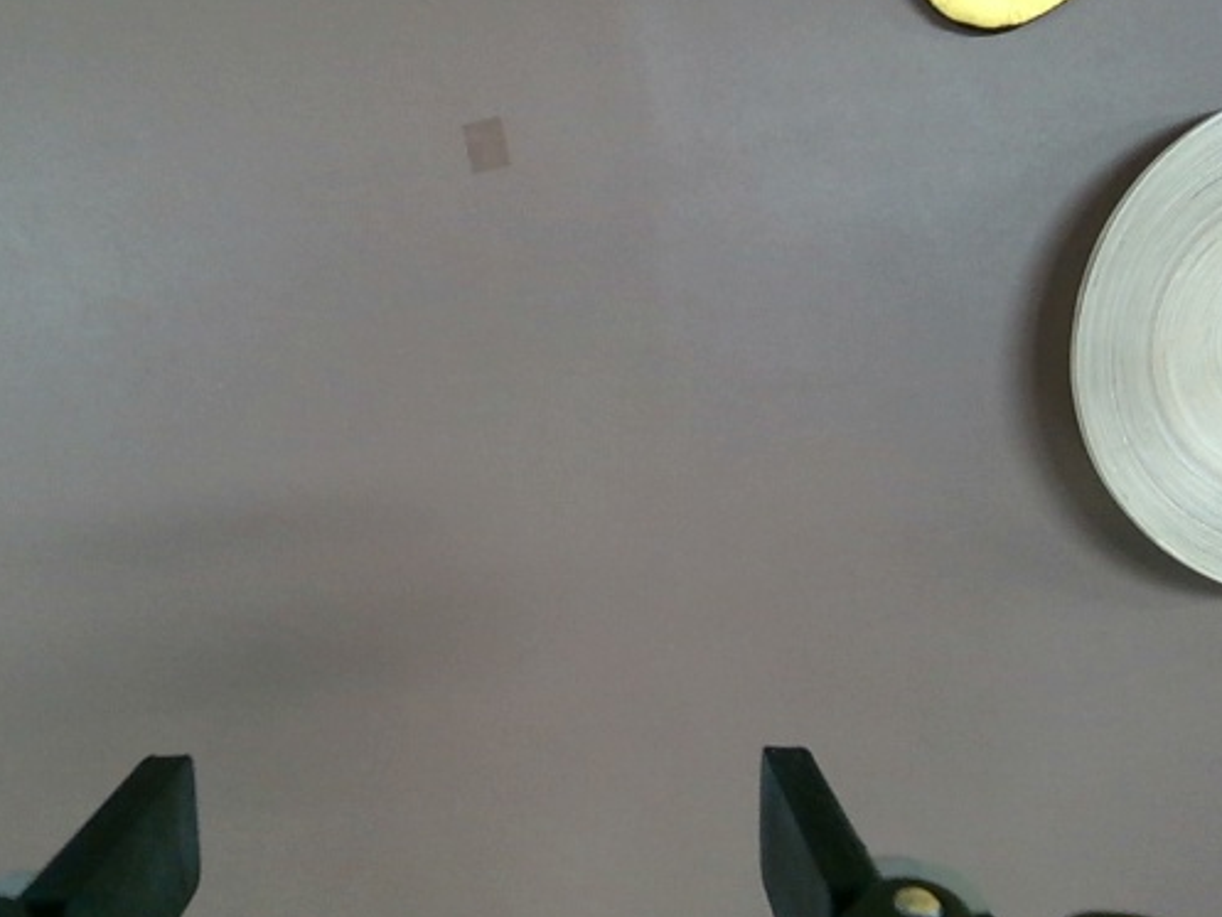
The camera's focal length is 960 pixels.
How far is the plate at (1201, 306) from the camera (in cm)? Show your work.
Actual span ≈ 25.3 cm
Opposite edges: (1197, 129), (1197, 569)
Span in pixels = 569 - 129 = 440 px
Distance from the camera = focal length * actual span / span in pixels = 960 * 25.3 / 440 = 55.2 cm
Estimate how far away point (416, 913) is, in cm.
62.4
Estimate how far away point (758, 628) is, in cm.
59.8
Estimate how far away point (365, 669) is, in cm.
60.6
